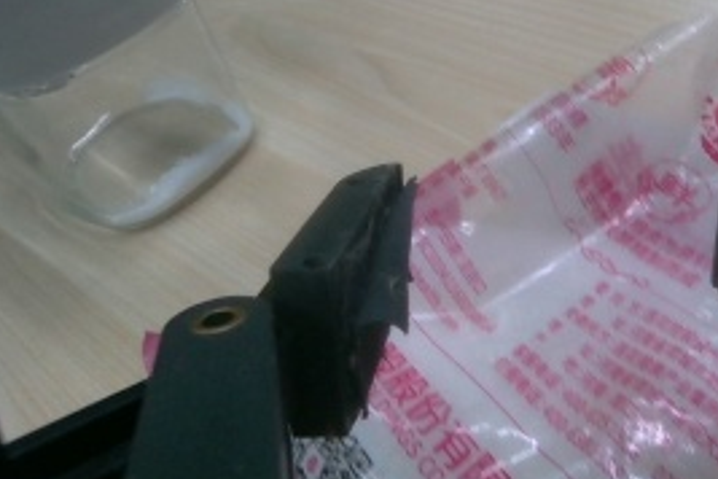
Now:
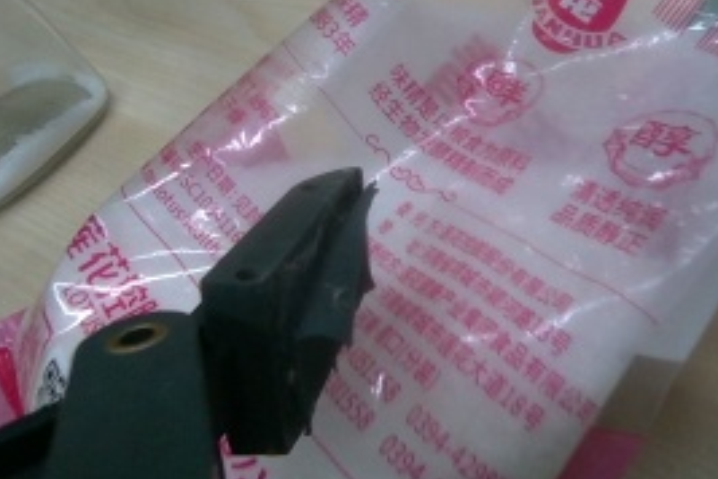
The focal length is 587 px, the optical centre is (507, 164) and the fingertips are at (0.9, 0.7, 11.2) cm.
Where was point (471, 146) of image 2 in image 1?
[653, 239]
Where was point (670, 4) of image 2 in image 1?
out of view
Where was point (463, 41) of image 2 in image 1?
[647, 145]
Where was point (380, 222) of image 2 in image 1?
[581, 296]
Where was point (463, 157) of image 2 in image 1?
[647, 248]
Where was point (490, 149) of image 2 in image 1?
[671, 244]
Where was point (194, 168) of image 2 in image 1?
[430, 232]
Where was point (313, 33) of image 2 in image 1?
[539, 129]
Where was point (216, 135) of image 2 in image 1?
[450, 205]
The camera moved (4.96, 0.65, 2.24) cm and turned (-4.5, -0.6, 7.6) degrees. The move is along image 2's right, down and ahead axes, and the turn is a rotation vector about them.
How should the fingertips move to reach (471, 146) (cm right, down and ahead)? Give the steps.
In image 1: (653, 239)
Lens distortion: small
Corrected for the turn = (653, 239) rotated by (4.5, 0.6, -7.6) degrees = (664, 173)
Shift in x = 664 - 471 = 193 px
Pixels from centre = 664 - 507 = 157 px
Depth = (focal length * move right - pixels from centre * move ahead) / shift = (587 * 4.96 - 157 * 2.24) / 193 = (2911.52 - 351.68) / 193 = 2559.84 / 193 = 13.3 cm
Right of the camera = (x - centre x) * depth / focal length = (471 - 507) * 13.3 / 587 = -0.8 cm
Down from the camera = (y - centre y) * depth / focal length = (146 - 164) * 13.3 / 587 = -0.4 cm
Offset = (right, down, depth) - fingertips = (-0.8, -0.4, 13.3) - (0.9, 0.7, 11.2) = (-1.7, -1.1, 2.1) cm
Would closing now pinch that exact spot? no
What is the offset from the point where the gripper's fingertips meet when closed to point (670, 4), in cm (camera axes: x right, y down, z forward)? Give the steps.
In image 1: out of view, so can't triangulate
Estimated depth ~ 14.4 cm
Right of the camera = (x - centre x) * depth / focal length = (670 - 507) * 14.4 / 587 = 4.0 cm
Down from the camera = (y - centre y) * depth / focal length = (4 - 164) * 14.4 / 587 = -3.9 cm
Offset = (right, down, depth) - fingertips = (4.0, -3.9, 14.4) - (0.9, 0.7, 11.2) = (3.1, -4.6, 3.2) cm
Would closing now pinch that exact spot? no
